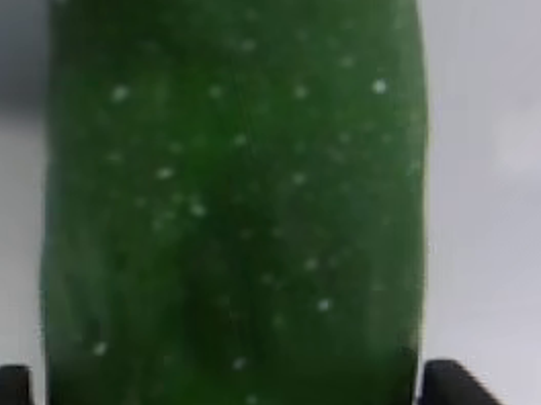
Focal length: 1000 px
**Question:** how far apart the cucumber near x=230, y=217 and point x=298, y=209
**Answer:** 0.7 cm

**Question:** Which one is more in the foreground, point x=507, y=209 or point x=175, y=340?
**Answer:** Point x=175, y=340

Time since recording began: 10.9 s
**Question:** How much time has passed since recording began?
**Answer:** 10.9 s

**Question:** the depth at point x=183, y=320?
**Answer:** 9.5 cm

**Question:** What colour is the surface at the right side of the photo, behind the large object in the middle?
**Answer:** Pale grey

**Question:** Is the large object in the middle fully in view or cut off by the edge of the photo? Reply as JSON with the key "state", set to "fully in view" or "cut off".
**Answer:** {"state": "cut off"}

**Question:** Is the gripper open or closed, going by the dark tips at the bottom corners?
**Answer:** Open

